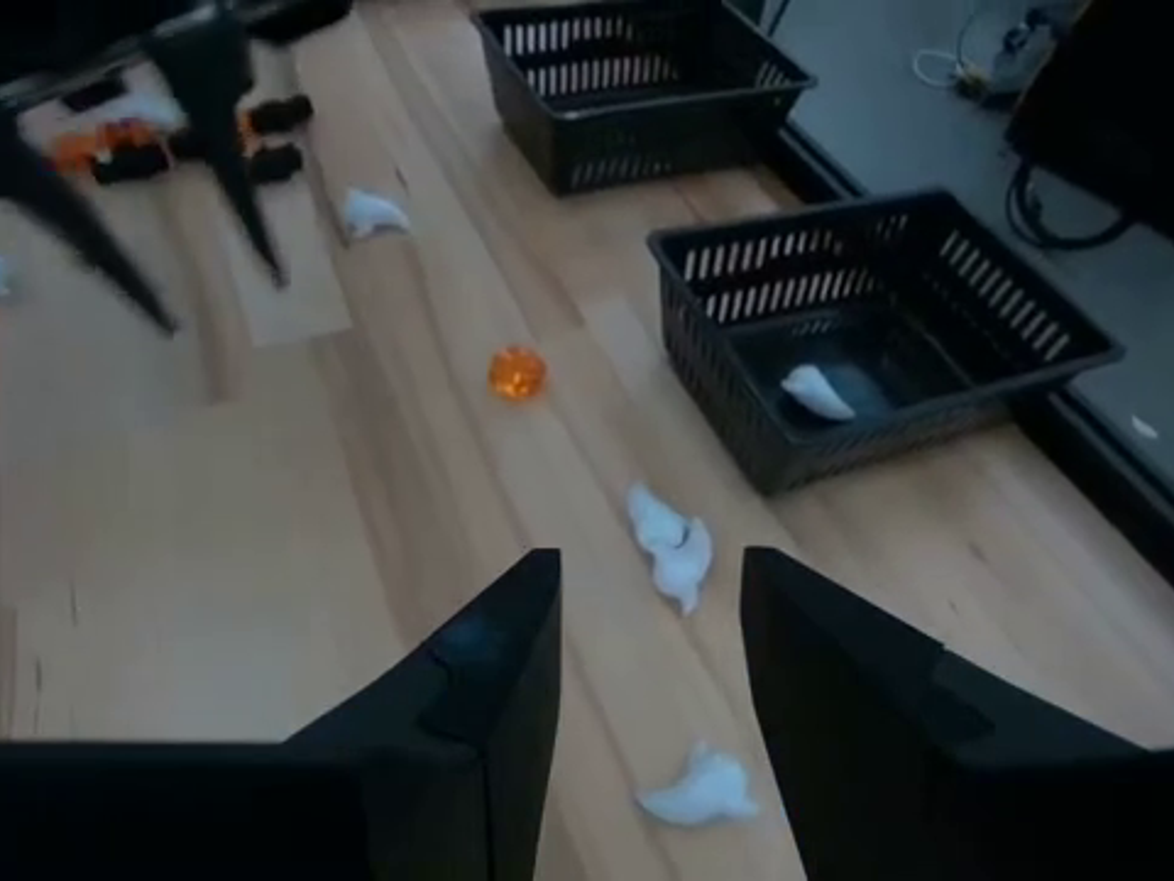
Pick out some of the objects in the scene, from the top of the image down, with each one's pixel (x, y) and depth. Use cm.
- black plastic basket: [595, 96]; 47.4 cm
- black plastic basket: [923, 319]; 37.1 cm
- orange ball: [517, 373]; 32.3 cm
- white toy dolphin: [808, 385]; 32.7 cm
- white toy dolphin: [712, 786]; 23.2 cm

